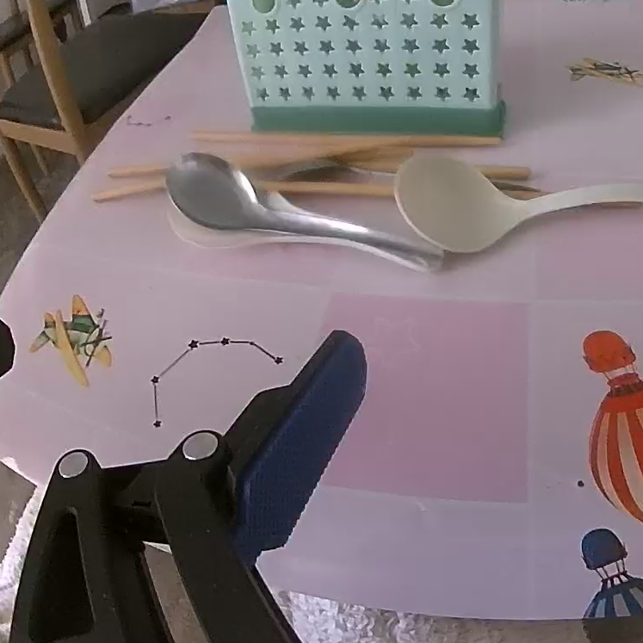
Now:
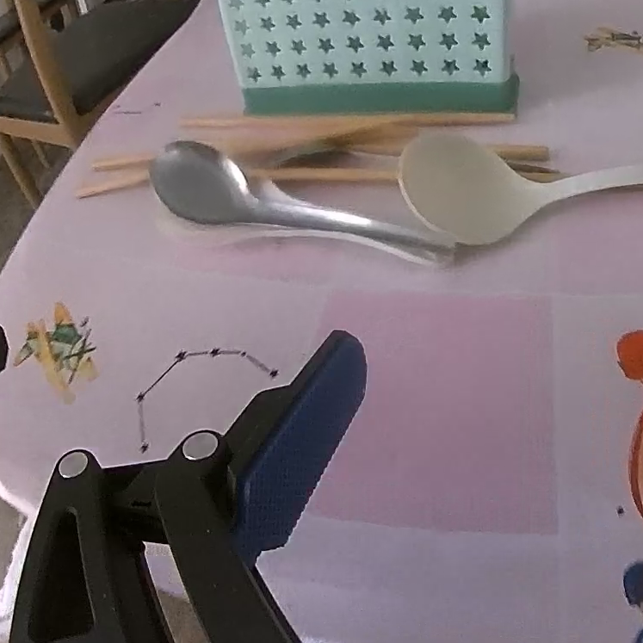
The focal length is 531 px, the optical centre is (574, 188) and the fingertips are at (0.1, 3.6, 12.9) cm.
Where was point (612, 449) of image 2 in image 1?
[576, 432]
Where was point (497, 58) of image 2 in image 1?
[485, 86]
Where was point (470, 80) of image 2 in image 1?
[460, 106]
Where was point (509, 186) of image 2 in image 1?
[493, 202]
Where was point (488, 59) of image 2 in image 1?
[477, 88]
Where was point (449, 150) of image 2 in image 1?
[441, 169]
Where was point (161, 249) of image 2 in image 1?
[175, 251]
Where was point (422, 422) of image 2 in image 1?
[411, 406]
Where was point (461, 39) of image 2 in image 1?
[453, 68]
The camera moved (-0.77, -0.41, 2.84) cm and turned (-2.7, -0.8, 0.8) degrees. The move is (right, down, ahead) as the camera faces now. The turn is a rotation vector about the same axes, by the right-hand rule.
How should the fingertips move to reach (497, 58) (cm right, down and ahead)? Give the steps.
Match in image 1: (485, 86)
Lens distortion: small
With the camera's turn undone = (485, 86) rotated by (2.7, 0.8, -0.8) degrees = (490, 61)
Disparity in x = 490 - 497 = -7 px, too small to triangulate
Depth by eye ≈ 28.8 cm
Right of the camera ≈ -4.3 cm
Down from the camera ≈ -7.3 cm
Offset = (right, down, depth) - fingertips = (-4.3, -7.3, 28.8) - (0.1, 3.6, 12.9) = (-4.4, -10.9, 15.9) cm
Between the fingers? no
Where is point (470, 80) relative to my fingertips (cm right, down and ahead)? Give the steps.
Match in image 1: (460, 106)
Lens distortion: small
With the camera's turn undone = (460, 106) rotated by (2.7, 0.8, -0.8) degrees = (466, 82)
Disparity in x = 466 - 470 = -4 px, too small to triangulate
Depth by eye ≈ 29.6 cm
Right of the camera ≈ -6.0 cm
Down from the camera ≈ -6.2 cm
Offset = (right, down, depth) - fingertips = (-6.0, -6.2, 29.6) - (0.1, 3.6, 12.9) = (-6.1, -9.8, 16.7) cm
Between the fingers? no
